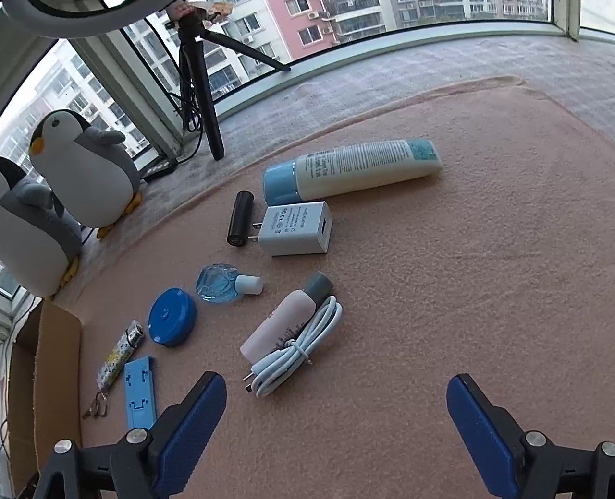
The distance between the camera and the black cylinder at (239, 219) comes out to 25.1cm.
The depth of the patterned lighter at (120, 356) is 22.6cm.
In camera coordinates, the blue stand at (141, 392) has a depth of 20.0cm.
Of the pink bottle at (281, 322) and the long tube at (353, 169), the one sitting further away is the long tube.
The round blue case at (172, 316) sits 22.0cm from the camera.
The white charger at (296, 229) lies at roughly 20.6cm from the camera.
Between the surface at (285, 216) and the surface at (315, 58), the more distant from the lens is the surface at (315, 58).
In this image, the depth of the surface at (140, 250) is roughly 31.7cm.
